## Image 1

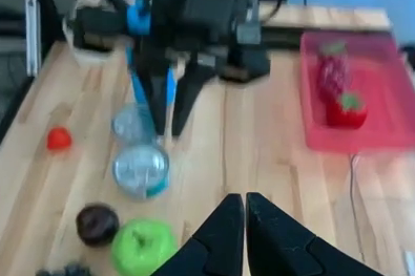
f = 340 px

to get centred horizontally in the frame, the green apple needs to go right.
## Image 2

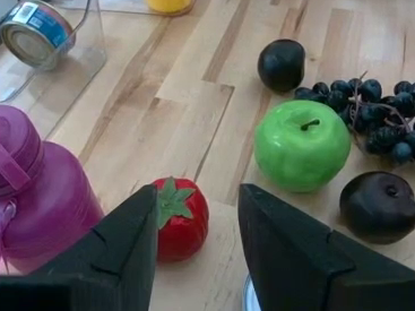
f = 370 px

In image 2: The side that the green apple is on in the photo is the right.
